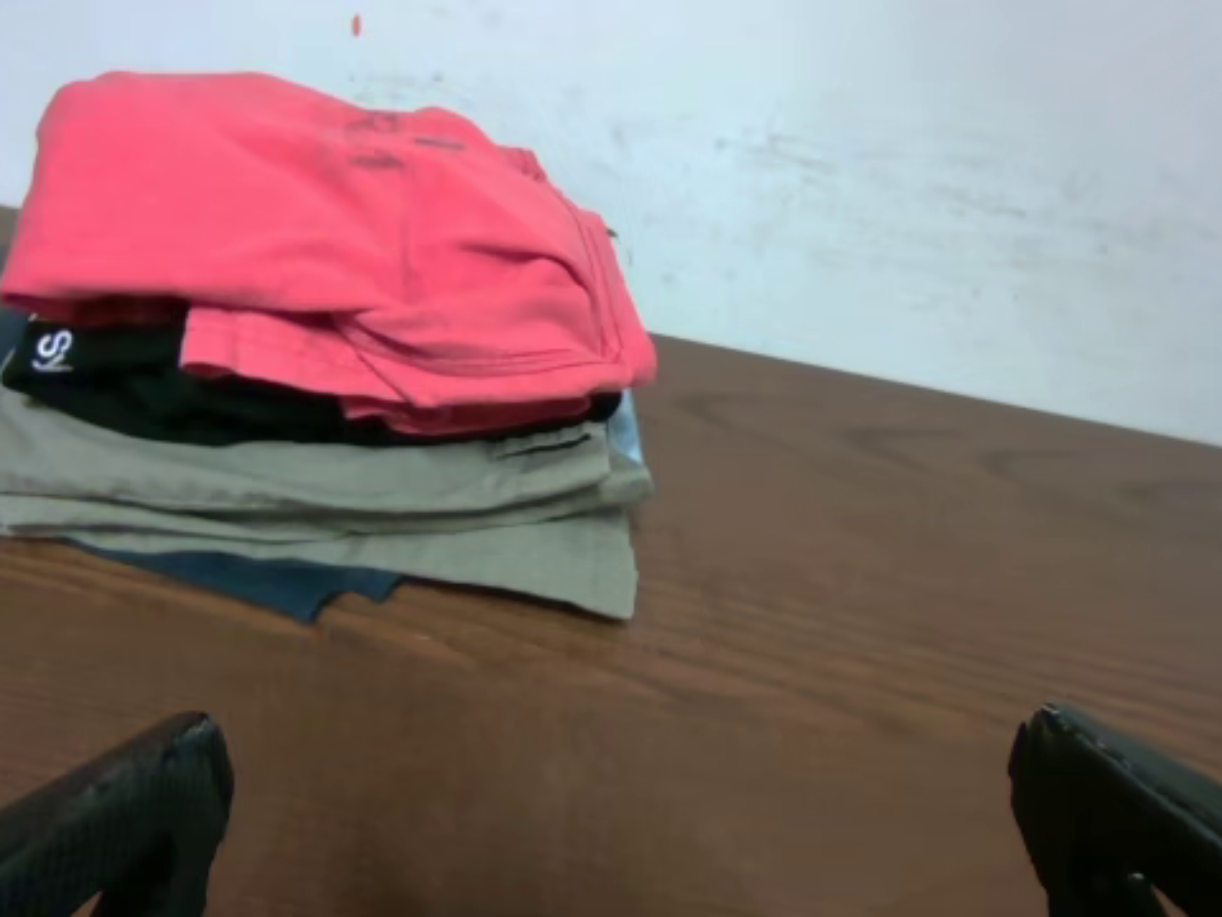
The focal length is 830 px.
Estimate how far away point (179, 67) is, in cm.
52.4
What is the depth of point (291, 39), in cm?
51.3
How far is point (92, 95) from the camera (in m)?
0.308
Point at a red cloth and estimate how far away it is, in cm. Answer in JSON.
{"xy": [383, 263], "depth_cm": 30.2}
